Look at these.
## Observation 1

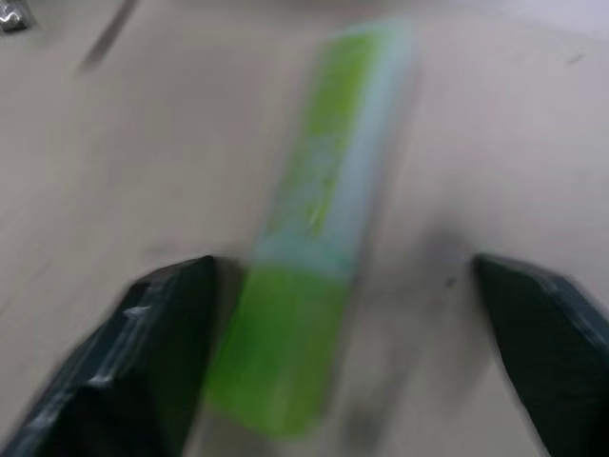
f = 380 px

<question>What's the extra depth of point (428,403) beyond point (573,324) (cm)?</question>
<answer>2.4</answer>
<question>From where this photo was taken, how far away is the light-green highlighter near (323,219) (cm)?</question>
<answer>9.2</answer>
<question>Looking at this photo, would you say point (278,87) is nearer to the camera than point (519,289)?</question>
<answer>No</answer>
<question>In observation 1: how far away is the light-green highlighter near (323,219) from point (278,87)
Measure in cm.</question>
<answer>4.7</answer>
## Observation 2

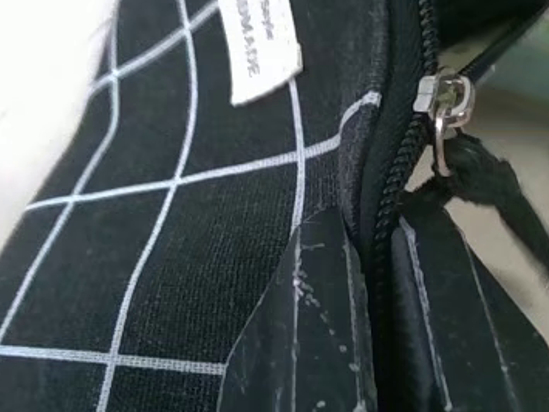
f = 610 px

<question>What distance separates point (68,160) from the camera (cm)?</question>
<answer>18.3</answer>
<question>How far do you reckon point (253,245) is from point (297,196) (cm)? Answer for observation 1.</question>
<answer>1.7</answer>
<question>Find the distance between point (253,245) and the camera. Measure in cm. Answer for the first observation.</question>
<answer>9.8</answer>
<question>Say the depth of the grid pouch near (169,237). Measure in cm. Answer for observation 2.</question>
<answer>13.5</answer>
